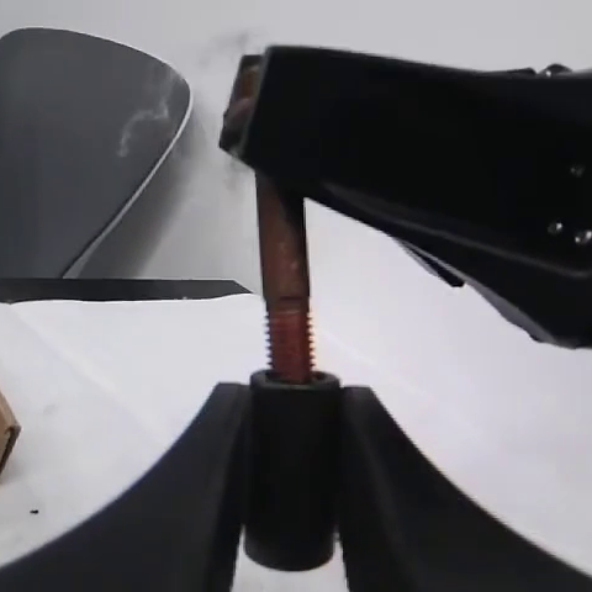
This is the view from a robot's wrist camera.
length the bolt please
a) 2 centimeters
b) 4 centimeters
b

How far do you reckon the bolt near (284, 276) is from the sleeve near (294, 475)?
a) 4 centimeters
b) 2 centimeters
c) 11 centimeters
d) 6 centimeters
a

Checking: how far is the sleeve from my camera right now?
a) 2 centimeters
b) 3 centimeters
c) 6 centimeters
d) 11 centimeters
d

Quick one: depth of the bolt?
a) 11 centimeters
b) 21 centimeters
a

